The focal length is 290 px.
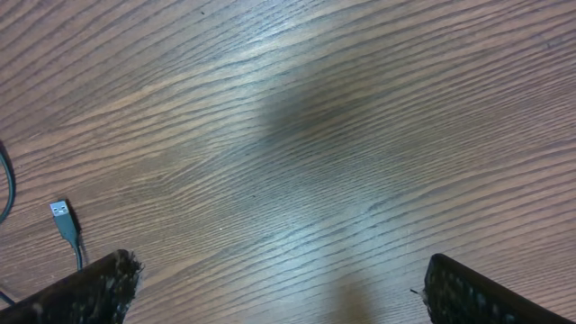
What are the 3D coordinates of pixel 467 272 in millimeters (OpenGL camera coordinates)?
(49, -30, -78)

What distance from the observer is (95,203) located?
27.7 centimetres

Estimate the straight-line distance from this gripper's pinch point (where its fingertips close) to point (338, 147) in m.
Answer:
0.166

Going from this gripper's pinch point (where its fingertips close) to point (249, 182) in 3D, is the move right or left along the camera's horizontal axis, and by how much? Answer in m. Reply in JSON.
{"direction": "left", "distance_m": 0.032}

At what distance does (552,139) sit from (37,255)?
49.5cm

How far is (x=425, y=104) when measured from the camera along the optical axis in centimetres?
23.3

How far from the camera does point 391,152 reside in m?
0.248

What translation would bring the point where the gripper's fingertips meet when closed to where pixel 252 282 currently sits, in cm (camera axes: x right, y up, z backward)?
(-3.4, -9.0, -20.5)

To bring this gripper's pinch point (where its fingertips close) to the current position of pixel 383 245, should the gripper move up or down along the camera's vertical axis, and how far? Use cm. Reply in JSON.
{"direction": "down", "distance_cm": 4.6}

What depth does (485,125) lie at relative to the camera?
236mm

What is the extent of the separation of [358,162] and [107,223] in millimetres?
247

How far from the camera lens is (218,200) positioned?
270 millimetres

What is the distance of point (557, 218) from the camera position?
0.857 feet

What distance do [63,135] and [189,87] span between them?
0.410 ft

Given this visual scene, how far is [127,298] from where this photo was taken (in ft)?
0.281

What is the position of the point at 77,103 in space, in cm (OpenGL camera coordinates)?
(-17.6, 4.8, -24.5)

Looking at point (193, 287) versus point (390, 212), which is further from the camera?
point (193, 287)

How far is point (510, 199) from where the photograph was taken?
25.7 cm

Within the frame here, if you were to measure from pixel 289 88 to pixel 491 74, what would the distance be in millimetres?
157

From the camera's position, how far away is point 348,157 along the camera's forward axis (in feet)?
0.823

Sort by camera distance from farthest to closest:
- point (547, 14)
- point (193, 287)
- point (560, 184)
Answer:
point (193, 287) > point (560, 184) > point (547, 14)

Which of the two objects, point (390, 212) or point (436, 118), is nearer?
point (436, 118)

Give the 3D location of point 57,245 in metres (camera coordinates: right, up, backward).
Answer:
(-0.233, -0.086, -0.295)

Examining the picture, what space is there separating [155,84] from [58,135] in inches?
4.12

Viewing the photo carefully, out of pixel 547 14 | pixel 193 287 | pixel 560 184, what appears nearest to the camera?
pixel 547 14

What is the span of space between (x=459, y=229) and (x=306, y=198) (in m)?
0.146
